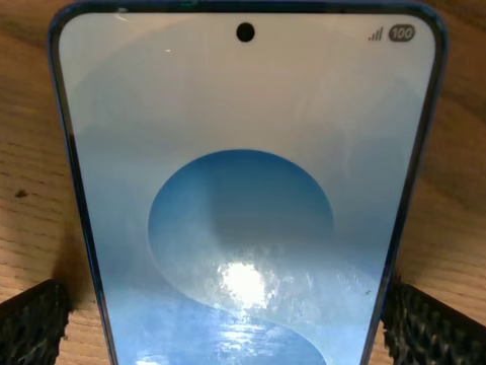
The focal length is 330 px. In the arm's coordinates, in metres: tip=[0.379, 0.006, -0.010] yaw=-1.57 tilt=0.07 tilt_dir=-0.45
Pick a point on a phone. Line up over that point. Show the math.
Phone: pixel (247, 106)
Spot straight below the gripper: (225, 299)
Gap right in the picture ≈ 0.004 m
Gap up in the picture ≈ 0.056 m
Picture right, in the arm's axes = (cos(yaw), sin(yaw)) = (cos(-1.57), sin(-1.57)) = (0.001, -1.000)
Picture up, in the arm's axes = (-sin(yaw), cos(yaw)) = (1.000, 0.001)
Move = gap right · picture right + gap up · picture up = 0.004 · (0.001, -1.000) + 0.056 · (1.000, 0.001) = (0.056, -0.004) m
Goal = tip + move = (0.379, 0.006) + (0.056, -0.004) = (0.435, 0.002) m
Distance to move = √(0.056² + (-0.004)²) = 0.056 m
Lined up to begin with (within 0.02 m)? 0.056 ≥ 0.02, so no
